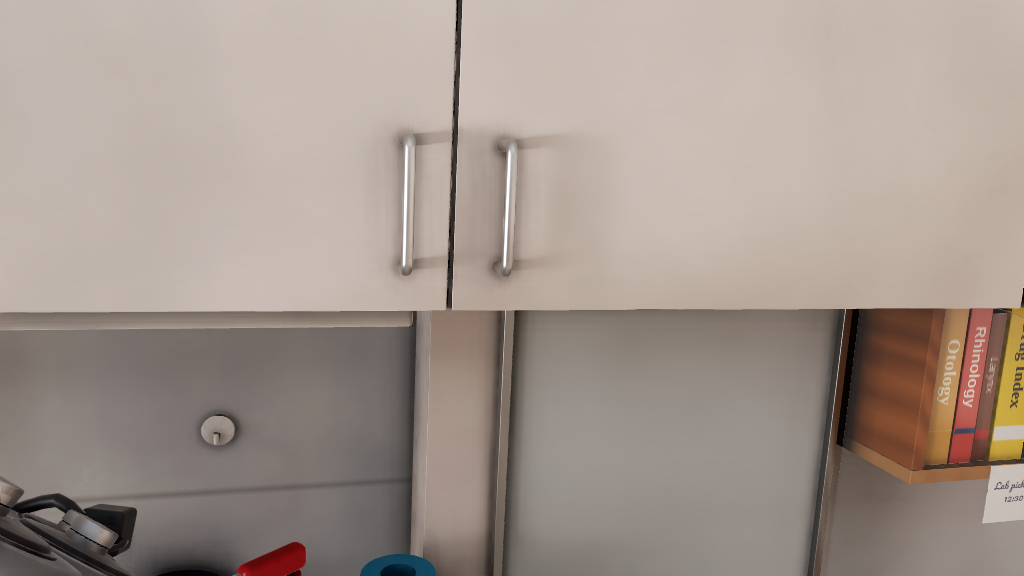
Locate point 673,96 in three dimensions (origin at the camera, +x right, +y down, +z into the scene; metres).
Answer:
(0.139, -0.165, 0.651)

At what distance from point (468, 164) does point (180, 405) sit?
54.7 cm

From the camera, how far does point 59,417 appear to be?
0.899m

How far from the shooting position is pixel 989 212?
75.6cm

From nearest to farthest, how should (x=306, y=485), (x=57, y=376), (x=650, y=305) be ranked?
(x=650, y=305) < (x=57, y=376) < (x=306, y=485)

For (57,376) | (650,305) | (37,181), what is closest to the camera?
(37,181)

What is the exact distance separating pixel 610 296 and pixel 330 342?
0.441m

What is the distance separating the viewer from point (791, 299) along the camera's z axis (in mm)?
715

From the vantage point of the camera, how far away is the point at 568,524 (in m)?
0.964

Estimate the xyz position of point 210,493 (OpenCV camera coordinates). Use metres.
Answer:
(-0.383, 0.261, 0.960)

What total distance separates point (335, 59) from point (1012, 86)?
644mm

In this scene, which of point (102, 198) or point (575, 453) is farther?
point (575, 453)

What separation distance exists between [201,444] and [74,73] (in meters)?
0.545

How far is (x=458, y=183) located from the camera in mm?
616

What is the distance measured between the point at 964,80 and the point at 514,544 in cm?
71.2

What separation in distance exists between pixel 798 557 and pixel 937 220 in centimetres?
55.2

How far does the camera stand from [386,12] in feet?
1.902

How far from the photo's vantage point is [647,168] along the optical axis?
25.82 inches

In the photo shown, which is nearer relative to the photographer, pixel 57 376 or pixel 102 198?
pixel 102 198

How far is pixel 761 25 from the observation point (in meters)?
0.660

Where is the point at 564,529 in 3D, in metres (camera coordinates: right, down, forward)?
(0.067, 0.308, 0.964)

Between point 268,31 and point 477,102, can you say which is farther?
point 477,102

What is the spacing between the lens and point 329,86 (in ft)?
1.898
